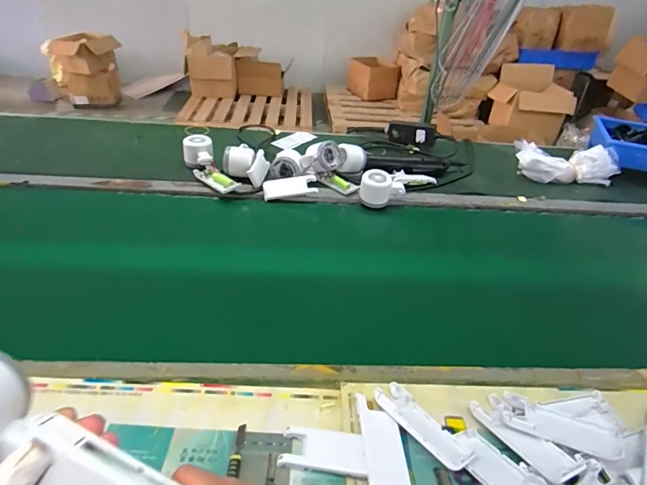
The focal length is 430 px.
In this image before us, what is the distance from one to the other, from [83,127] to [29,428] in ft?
3.00

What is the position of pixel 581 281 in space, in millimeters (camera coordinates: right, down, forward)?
(410, 63, 683)

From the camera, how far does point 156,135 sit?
1020 mm

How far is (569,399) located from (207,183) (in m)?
0.68

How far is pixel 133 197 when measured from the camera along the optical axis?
80.4cm

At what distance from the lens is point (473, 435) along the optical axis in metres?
0.43

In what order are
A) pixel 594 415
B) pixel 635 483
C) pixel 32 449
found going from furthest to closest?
pixel 594 415 > pixel 635 483 > pixel 32 449

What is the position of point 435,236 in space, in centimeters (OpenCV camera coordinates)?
(20.1, -1.0, 77.4)

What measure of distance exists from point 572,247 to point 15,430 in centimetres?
80.4

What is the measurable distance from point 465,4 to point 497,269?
0.88 metres

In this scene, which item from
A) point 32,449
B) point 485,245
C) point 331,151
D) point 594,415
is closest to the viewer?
point 32,449

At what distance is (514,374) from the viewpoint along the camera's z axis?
0.50 metres

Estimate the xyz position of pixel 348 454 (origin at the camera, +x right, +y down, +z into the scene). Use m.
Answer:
(0.024, 0.197, 0.398)

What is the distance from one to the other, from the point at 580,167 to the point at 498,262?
0.43 meters

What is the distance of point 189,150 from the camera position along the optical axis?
879 millimetres

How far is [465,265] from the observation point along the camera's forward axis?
711 millimetres

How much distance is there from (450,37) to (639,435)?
1170mm

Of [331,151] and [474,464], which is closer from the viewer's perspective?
[474,464]

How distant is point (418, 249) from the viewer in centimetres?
74.6

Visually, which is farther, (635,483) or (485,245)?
(485,245)

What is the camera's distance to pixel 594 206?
90.7 centimetres

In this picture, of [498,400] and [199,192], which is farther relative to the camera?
[199,192]

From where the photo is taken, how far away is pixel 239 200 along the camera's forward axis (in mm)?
828
